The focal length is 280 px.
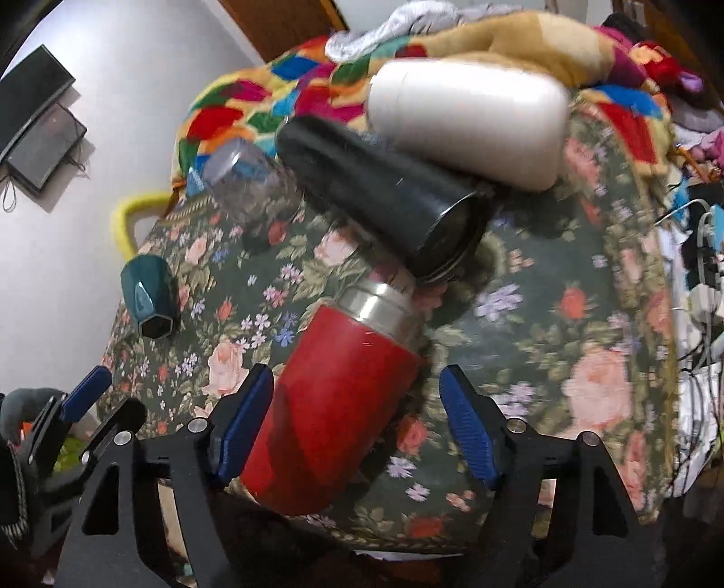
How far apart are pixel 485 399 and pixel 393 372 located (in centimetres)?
4.5

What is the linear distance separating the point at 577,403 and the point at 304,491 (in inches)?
6.02

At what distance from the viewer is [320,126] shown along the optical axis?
190mm

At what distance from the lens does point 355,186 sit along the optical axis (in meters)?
0.156

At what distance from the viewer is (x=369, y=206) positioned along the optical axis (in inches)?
5.86

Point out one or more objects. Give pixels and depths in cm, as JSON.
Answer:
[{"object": "white cup", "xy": [471, 118], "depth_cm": 12.9}, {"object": "black cup", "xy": [385, 195], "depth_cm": 14.0}, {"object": "floral cloth", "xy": [566, 353], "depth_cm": 12.4}]

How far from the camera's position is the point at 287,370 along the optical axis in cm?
13.0

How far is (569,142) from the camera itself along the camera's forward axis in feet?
0.604

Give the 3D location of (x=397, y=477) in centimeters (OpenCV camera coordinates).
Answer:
(2.7, 10.4, 13.9)

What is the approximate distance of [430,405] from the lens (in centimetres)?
14.8

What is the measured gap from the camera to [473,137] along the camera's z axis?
0.449 ft

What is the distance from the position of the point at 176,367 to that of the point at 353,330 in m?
0.243

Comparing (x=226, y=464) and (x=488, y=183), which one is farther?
(x=488, y=183)

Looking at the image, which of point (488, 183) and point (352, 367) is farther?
point (488, 183)

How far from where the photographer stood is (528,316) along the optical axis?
0.141 metres

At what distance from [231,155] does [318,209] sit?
92 mm

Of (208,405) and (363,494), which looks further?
(208,405)

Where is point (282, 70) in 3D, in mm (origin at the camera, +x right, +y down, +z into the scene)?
(-227, -742, 662)
